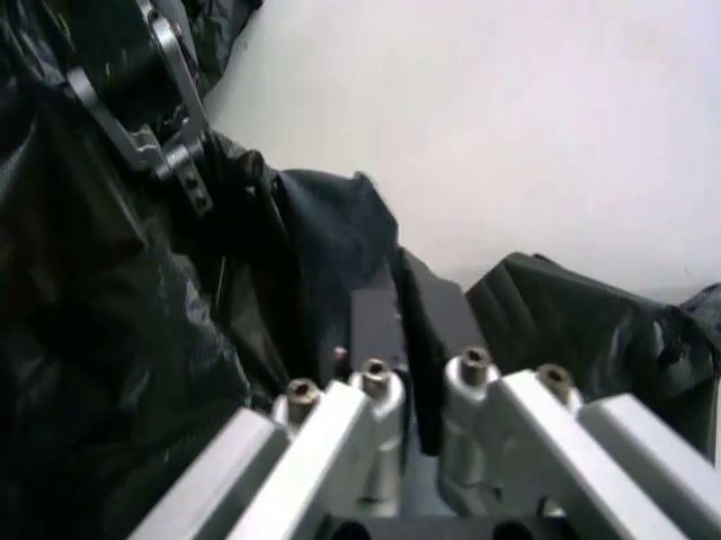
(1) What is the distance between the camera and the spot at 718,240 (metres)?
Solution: Approximately 0.369 m.
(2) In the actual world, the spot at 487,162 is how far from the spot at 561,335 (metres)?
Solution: The distance is about 0.200 m.
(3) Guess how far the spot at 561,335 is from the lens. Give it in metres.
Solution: Roughly 0.393 m from the viewpoint.
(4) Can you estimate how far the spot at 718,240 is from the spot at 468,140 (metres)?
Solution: I get 0.283 m.
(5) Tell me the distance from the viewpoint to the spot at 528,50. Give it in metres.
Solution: 0.495 m from the camera.
